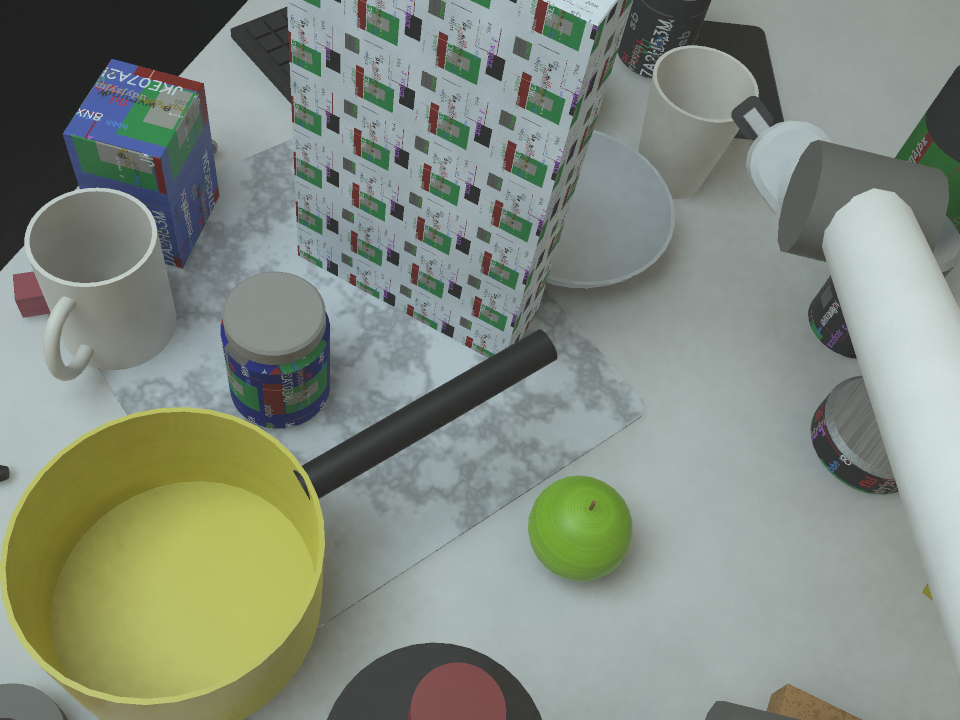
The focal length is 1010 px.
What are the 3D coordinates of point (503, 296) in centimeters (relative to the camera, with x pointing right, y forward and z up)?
(1.6, 68.2, 4.3)

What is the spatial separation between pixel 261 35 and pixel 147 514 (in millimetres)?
448

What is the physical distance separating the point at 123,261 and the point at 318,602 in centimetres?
30.1

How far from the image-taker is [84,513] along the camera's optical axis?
62.3 centimetres

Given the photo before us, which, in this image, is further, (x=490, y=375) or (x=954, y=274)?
(x=954, y=274)

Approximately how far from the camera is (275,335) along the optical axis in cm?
62.1

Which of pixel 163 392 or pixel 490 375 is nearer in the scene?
pixel 490 375

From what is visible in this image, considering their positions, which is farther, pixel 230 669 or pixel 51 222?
pixel 51 222

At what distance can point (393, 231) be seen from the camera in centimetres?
69.0

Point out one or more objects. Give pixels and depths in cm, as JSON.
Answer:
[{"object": "pot", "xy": [196, 550], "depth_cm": 64.1}, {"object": "mug", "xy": [106, 309], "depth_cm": 64.5}]

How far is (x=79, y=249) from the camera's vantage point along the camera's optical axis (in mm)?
699

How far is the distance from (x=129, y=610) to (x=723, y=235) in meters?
0.54

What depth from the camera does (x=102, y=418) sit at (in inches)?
27.08

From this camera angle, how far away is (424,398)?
600 millimetres

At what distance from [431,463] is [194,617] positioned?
0.18 m

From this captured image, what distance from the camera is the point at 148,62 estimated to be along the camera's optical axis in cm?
205.9

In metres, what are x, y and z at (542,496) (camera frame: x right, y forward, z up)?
(0.040, 0.648, -0.088)

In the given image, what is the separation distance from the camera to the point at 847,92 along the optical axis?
96.3 cm
